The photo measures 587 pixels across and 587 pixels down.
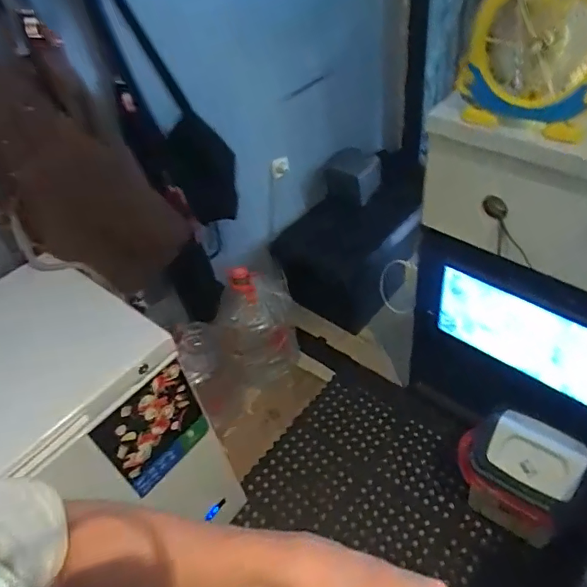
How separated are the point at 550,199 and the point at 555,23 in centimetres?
31.7

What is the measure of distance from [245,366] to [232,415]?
177 millimetres

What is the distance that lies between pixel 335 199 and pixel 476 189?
946mm

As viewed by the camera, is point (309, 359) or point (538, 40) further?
point (309, 359)

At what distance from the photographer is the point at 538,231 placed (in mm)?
977

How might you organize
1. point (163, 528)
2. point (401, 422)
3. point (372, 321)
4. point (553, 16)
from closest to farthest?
point (163, 528) → point (553, 16) → point (401, 422) → point (372, 321)

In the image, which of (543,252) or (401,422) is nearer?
(543,252)

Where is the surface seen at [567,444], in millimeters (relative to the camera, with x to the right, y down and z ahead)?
(653, 360, 1113)

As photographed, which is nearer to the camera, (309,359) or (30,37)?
(30,37)

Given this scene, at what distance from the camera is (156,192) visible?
1.177 m

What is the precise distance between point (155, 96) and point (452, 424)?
1376 millimetres

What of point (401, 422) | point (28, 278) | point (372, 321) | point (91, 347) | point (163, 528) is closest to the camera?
point (163, 528)

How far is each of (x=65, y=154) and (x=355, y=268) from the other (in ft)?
3.783

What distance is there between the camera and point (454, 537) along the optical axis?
1.405 metres

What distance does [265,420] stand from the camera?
5.662ft

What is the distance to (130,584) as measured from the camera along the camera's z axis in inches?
14.96

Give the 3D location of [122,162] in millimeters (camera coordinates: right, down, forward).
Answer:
(-373, -288, 1101)

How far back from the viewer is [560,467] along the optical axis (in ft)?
3.601

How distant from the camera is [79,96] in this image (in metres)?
1.001

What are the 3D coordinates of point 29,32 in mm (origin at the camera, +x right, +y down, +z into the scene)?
(-512, -511, 994)

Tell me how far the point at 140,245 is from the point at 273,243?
2.652ft

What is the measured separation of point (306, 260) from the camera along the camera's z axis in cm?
198.7

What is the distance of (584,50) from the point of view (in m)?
0.803
